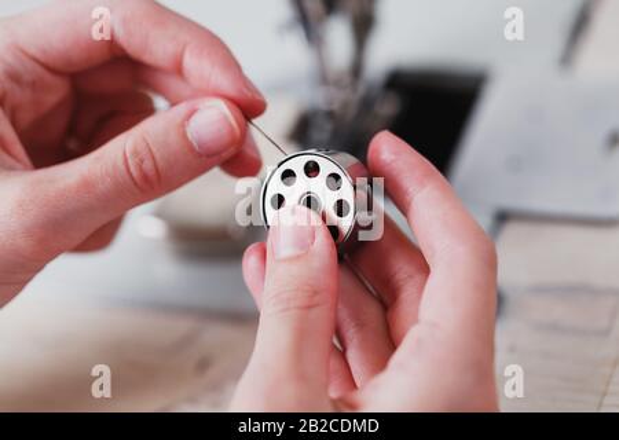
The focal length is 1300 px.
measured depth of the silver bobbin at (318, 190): 31.3 cm
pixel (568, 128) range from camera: 43.5 cm
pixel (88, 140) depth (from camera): 41.9 cm
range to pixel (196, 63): 37.3 cm
